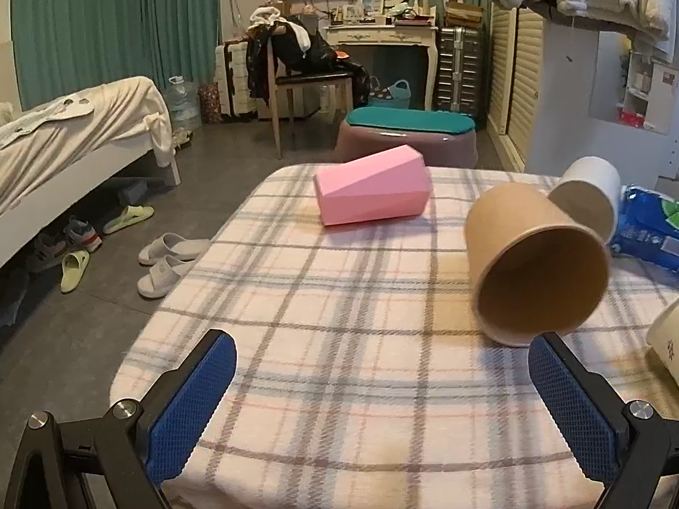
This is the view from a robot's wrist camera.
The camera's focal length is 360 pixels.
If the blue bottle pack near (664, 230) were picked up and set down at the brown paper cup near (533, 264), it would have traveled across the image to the left.
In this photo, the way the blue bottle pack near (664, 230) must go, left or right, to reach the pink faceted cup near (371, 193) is left.
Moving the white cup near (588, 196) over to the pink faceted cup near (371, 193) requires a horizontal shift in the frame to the left.
